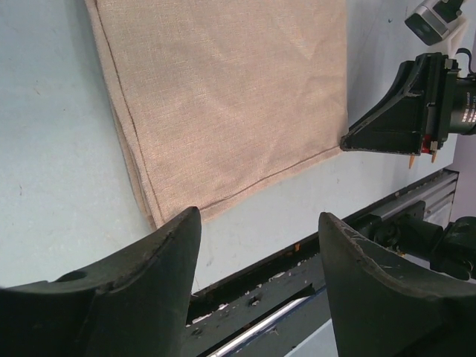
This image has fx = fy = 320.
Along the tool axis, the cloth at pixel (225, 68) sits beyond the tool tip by 14.3 centimeters.
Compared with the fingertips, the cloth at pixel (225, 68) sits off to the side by 2.6 centimeters to the left.
